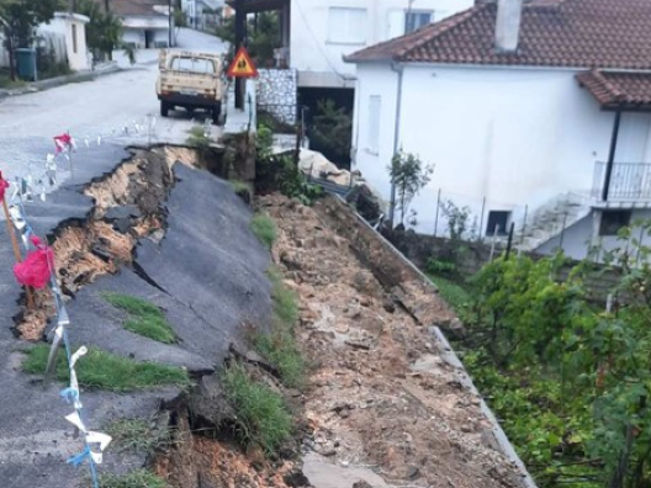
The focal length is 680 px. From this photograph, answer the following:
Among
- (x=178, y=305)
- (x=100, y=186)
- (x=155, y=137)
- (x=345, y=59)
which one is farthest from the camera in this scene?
(x=345, y=59)

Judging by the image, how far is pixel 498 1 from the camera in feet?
57.0

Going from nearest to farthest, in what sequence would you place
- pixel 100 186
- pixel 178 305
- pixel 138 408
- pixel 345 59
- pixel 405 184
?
pixel 138 408
pixel 178 305
pixel 100 186
pixel 405 184
pixel 345 59

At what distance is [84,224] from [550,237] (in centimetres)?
1284

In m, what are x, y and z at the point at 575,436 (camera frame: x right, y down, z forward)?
(2.86, 2.21, 7.79)

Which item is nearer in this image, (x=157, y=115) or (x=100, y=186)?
(x=100, y=186)

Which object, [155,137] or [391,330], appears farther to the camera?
[155,137]

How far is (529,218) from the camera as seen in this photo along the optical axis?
58.1ft

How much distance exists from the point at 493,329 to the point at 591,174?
868cm

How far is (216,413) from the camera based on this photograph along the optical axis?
4.93m

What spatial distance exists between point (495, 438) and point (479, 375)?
2.52 m

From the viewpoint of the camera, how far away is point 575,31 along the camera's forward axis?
18.2 meters

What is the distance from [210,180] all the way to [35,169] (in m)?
2.94

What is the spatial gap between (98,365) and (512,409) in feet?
19.6

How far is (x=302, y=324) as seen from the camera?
29.5 ft

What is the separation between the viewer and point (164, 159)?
1105 cm

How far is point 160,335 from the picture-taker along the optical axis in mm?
5476

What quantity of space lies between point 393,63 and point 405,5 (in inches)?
349

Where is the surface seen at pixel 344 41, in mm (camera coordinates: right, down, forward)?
(701, -7460, 25037)

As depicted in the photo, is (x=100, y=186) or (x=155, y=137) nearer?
(x=100, y=186)

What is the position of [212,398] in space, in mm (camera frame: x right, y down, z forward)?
(-834, 1144, 4992)

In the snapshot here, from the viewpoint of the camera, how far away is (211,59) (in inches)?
755

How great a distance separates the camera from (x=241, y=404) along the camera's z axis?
5295 millimetres
